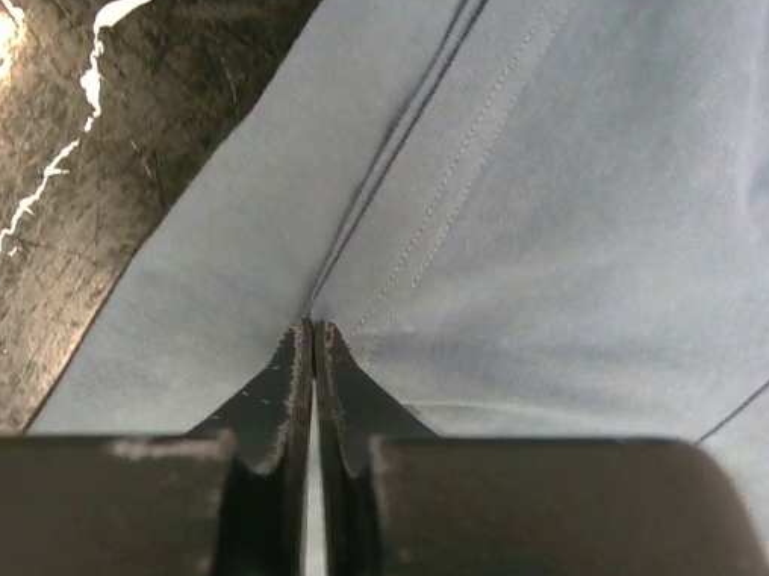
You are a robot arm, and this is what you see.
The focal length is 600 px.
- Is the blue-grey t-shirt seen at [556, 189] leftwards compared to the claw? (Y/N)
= N.
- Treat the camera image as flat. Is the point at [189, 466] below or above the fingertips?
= Below.
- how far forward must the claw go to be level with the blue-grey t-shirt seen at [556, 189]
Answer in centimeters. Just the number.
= 2.7
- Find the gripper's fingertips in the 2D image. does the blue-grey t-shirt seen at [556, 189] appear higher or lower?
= Higher.
